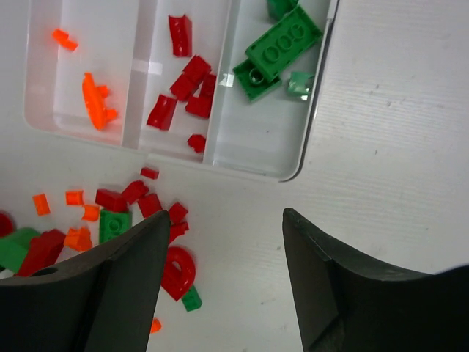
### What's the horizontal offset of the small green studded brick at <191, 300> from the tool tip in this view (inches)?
Left by 1.6 in

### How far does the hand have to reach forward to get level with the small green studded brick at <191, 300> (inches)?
0.6 in

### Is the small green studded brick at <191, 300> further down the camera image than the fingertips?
Yes

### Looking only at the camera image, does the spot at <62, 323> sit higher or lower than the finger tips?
Lower

